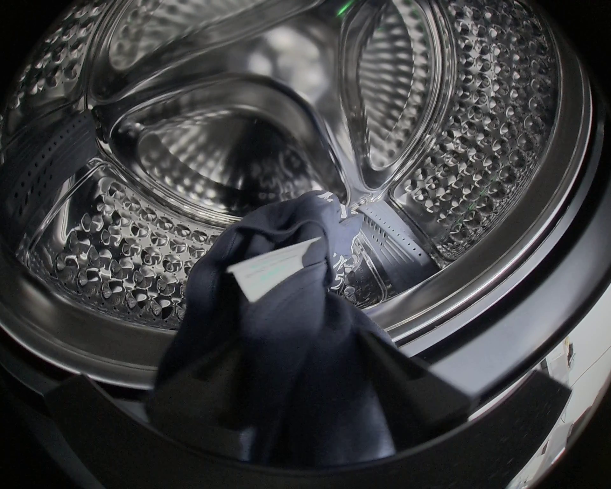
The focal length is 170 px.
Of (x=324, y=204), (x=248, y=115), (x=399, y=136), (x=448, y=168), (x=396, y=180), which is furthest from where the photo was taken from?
(x=396, y=180)

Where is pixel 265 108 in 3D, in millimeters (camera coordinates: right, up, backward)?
(-44, 151, -150)

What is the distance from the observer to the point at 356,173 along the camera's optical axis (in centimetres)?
24.3

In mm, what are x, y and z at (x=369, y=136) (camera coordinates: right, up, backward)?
(93, 155, -202)

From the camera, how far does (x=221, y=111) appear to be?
14.1 centimetres

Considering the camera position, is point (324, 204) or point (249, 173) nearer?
point (324, 204)

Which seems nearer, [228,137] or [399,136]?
[228,137]

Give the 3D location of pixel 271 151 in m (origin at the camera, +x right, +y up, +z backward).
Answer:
(-0.045, 0.123, -0.199)

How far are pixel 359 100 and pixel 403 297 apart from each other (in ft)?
0.720

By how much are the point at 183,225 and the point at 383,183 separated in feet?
1.089

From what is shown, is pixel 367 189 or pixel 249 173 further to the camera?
pixel 367 189

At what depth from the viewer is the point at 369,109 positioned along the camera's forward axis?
0.550 ft

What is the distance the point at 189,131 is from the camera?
0.147m

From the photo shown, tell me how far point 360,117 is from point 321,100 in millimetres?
57

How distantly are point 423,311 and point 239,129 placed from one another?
0.259 meters

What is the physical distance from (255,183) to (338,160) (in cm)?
12.6

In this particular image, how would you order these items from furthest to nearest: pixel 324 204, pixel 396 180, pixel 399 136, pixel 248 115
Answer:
1. pixel 396 180
2. pixel 399 136
3. pixel 248 115
4. pixel 324 204

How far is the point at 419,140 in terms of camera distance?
0.698 ft

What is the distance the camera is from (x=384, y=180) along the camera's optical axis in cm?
26.5

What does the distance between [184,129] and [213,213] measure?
5.10 inches

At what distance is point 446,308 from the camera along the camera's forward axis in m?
0.094

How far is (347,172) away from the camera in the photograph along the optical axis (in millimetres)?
237

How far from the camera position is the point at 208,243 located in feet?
0.745
